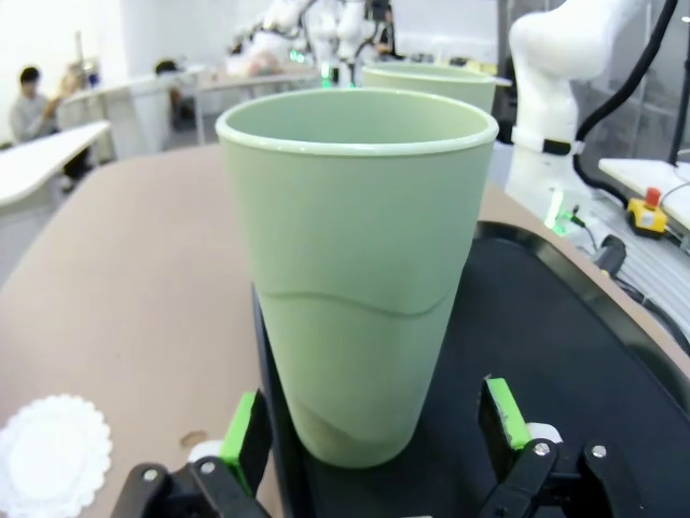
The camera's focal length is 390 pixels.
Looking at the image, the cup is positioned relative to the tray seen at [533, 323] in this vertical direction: up.
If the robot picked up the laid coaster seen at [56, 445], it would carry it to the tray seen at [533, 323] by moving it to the right in the frame.
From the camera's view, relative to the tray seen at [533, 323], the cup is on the left.
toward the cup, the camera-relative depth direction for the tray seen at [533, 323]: closer
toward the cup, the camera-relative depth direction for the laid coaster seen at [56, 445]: closer
